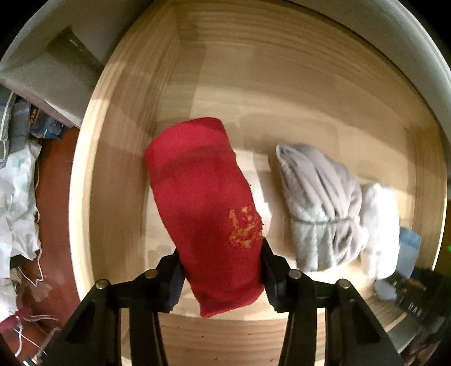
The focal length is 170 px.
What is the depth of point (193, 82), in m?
0.13
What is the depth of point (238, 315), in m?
0.13
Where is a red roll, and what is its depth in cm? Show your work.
Pixel: (206, 214)
Endpoints: (168, 233), (252, 198)
Apparent span = √((252 − 168)² + (233 − 198)²) = 91 px
Actual span ≈ 4.9 cm
Distance from the camera = focal length × actual span / apparent span = 170 × 4.9 / 91 = 9.2 cm
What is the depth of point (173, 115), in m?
0.13
